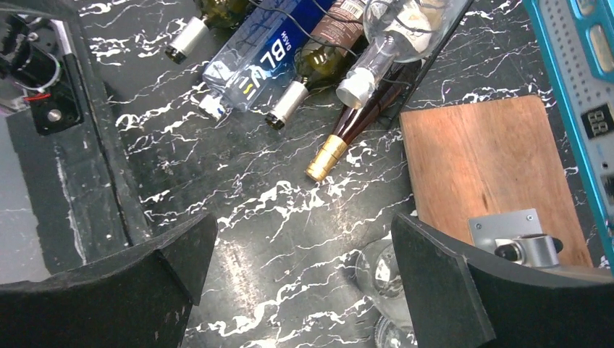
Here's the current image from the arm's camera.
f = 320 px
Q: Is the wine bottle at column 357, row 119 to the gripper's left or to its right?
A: Right
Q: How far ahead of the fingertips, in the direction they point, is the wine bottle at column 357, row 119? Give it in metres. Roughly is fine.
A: 0.25 meters
